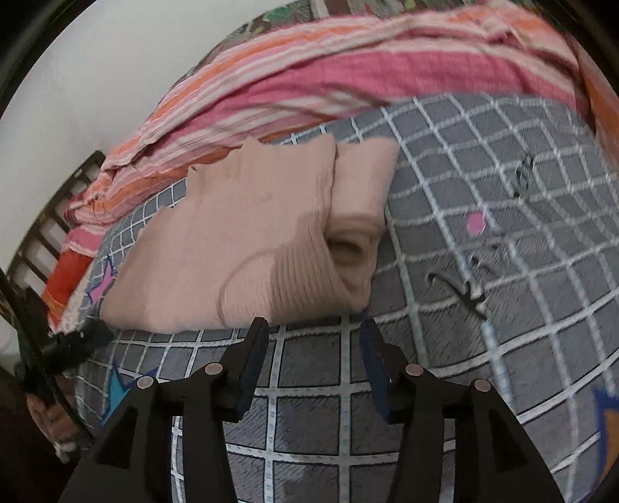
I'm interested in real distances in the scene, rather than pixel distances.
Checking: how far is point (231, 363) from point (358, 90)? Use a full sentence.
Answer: The distance of point (231, 363) from point (358, 90) is about 31.8 cm.
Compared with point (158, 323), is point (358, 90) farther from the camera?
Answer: Yes.
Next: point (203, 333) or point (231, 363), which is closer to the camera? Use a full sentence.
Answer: Looking at point (203, 333) and point (231, 363), what sits nearer the lens is point (231, 363).
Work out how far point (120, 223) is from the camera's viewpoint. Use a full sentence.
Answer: The distance between the lens and point (120, 223) is 42.5 cm.
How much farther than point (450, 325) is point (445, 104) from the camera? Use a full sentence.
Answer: The depth gap between point (450, 325) and the farther point (445, 104) is 8.6 cm.
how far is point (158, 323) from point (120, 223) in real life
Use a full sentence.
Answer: The distance of point (120, 223) from point (158, 323) is about 41.2 cm.
